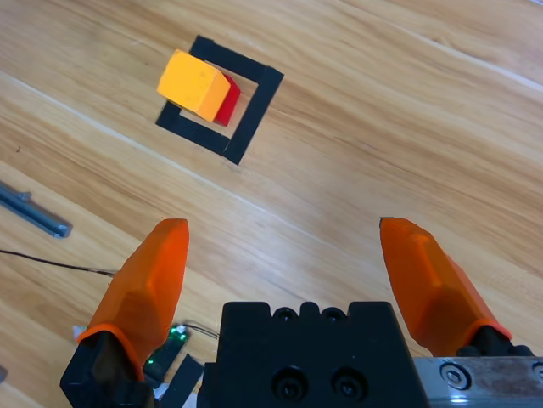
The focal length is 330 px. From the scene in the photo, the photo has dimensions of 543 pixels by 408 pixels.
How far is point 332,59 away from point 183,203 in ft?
0.689

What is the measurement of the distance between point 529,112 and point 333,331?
340mm

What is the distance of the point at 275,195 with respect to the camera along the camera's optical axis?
1.107 feet

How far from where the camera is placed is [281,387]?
67mm

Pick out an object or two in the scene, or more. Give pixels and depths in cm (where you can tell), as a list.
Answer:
- grey metal bar [33,213]: 36.0 cm
- thin wire [52,263]
- rectangle [252,119]: 34.0 cm

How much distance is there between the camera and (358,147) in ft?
1.069

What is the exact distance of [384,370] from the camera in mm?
67

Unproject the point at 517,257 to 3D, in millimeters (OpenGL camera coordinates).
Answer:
(230, -43, -307)

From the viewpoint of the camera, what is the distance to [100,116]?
362mm

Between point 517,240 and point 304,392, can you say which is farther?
point 517,240

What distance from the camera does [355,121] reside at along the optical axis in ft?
1.068

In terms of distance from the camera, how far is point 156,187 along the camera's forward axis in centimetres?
35.4

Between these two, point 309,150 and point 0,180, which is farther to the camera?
point 0,180

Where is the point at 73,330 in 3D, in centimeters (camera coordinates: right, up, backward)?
(-22.2, -13.3, -36.9)

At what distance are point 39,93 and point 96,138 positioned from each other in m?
0.088

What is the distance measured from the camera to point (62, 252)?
1.215 feet

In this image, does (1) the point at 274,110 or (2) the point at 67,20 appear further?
(2) the point at 67,20

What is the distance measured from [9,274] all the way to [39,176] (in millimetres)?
120
